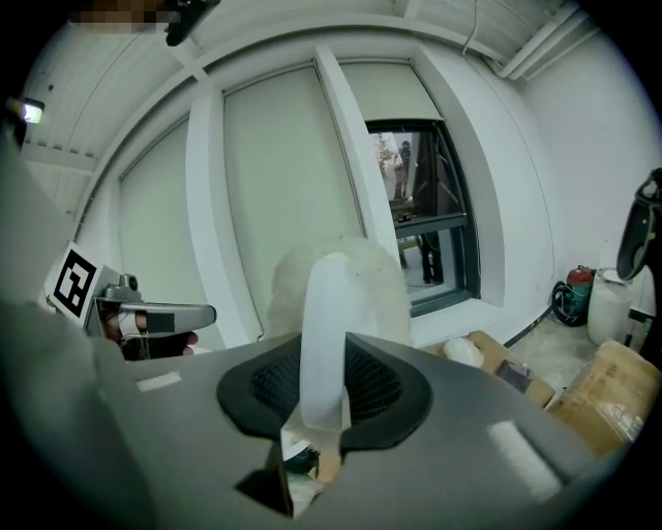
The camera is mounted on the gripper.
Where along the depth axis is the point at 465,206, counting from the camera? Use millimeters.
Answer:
~896 mm.
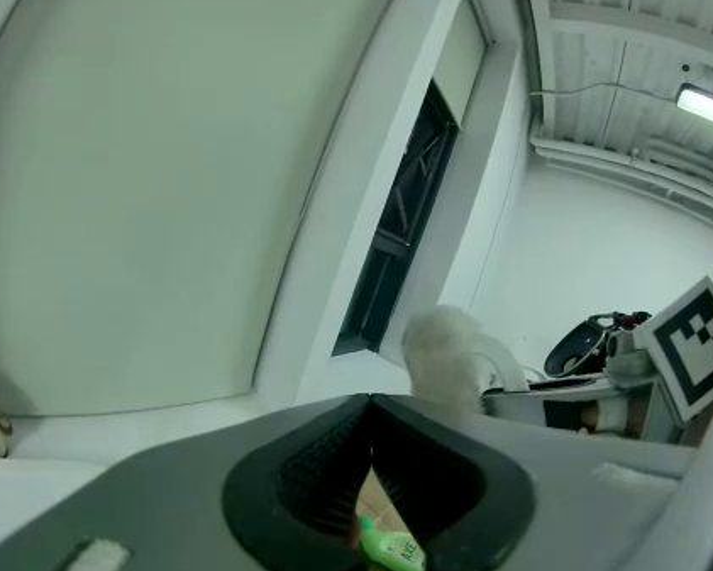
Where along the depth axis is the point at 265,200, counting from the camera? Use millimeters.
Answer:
~622 mm.
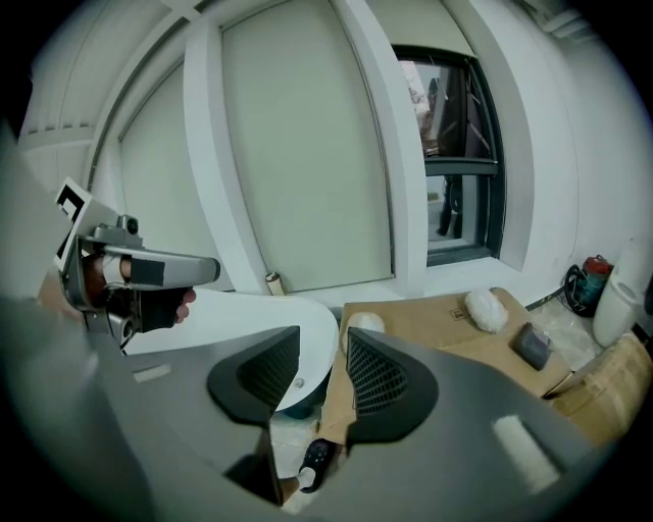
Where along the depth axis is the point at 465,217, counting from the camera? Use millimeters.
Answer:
~894 mm.
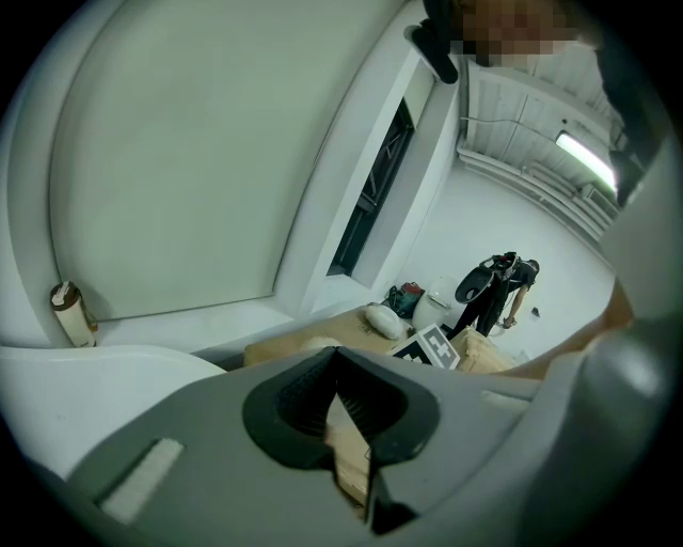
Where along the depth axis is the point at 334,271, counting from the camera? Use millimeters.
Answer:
~1364 mm.
